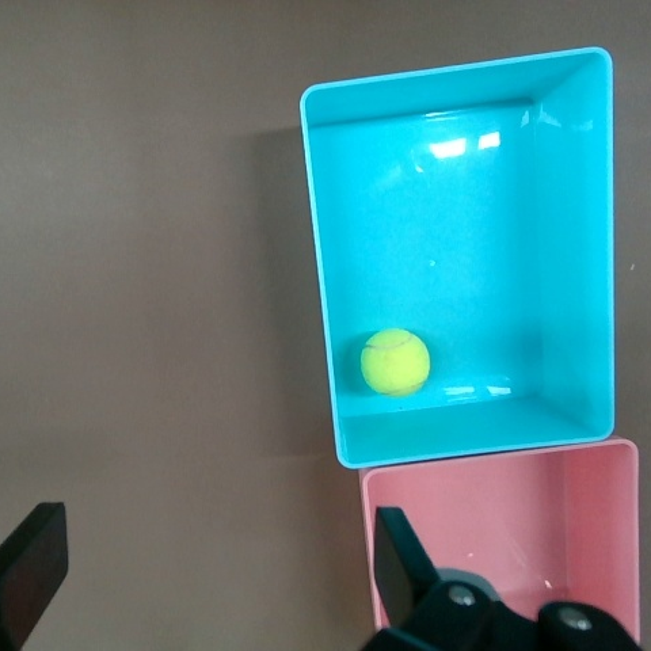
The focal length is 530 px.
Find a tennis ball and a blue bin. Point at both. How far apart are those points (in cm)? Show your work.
Tennis ball: at (396, 362), depth ~ 49.3 cm
Blue bin: at (460, 179), depth ~ 51.8 cm
Difference in the image plane ~ 19.3 cm
Depth difference = 51.8 - 49.3 = 2.5 cm
Straight-line distance = sqrt(difference in the image plane**2 + depth difference**2) = sqrt(19.3**2 + 2.5**2) = 19.5 cm
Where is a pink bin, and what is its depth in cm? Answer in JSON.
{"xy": [541, 521], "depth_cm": 56.5}
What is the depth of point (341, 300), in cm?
53.9
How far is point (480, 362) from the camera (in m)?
0.55
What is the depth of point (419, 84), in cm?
43.1
